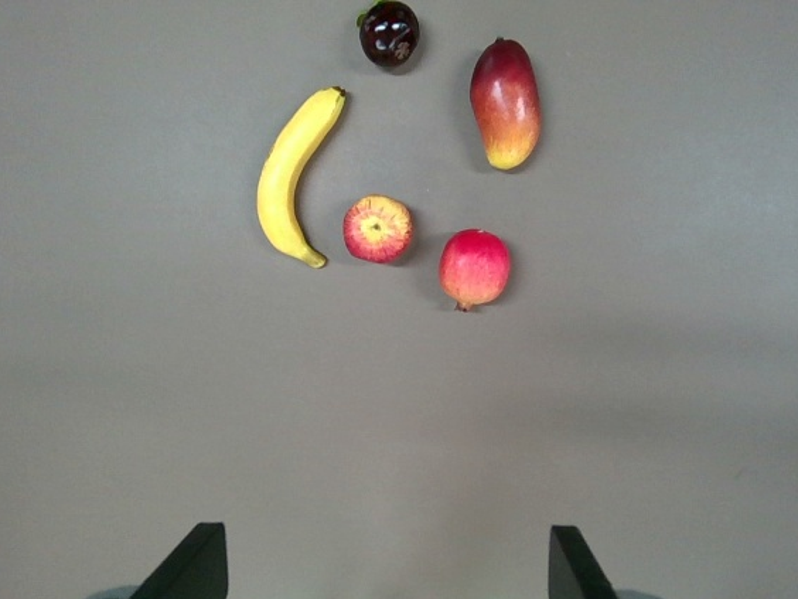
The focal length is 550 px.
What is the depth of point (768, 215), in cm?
58.9
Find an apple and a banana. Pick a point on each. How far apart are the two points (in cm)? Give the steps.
Apple: pixel (378, 230), depth ≈ 56.1 cm
Banana: pixel (302, 135), depth ≈ 57.6 cm
Gap across the image ≈ 13.2 cm
Depth gap = 57.6 - 56.1 = 1.5 cm
Distance = √(gap across the image² + depth gap²) = √(13.2² + 1.5²) = 13.3 cm
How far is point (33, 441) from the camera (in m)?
0.71
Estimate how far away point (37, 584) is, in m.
0.76
